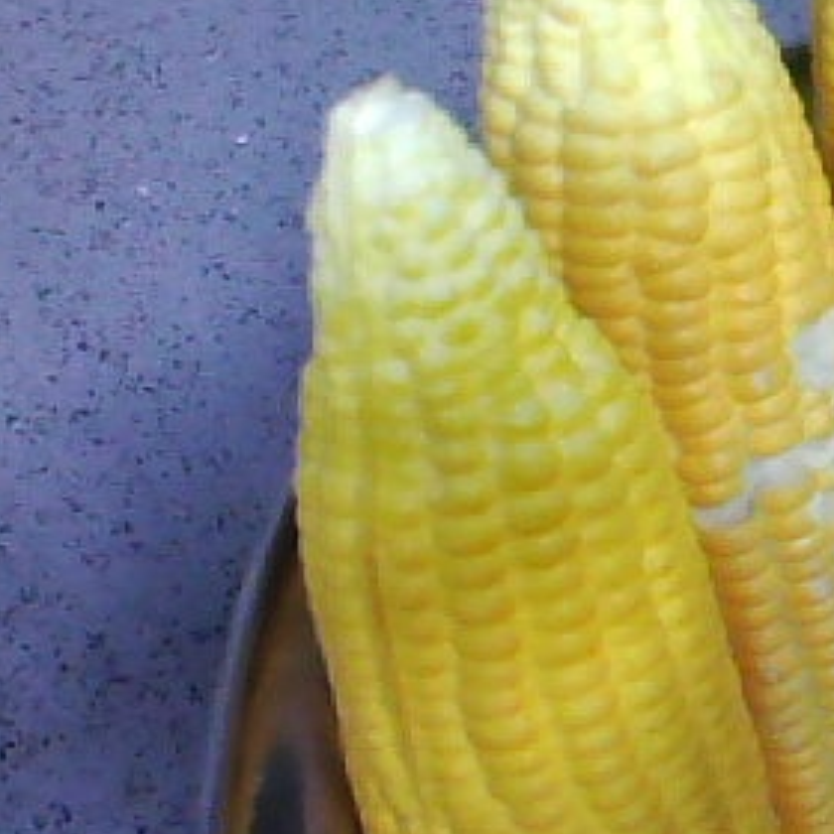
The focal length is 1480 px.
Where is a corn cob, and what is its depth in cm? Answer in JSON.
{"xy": [549, 749], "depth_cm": 15.8}
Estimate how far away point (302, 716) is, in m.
0.183
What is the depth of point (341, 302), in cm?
14.7
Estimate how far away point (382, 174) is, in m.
0.143
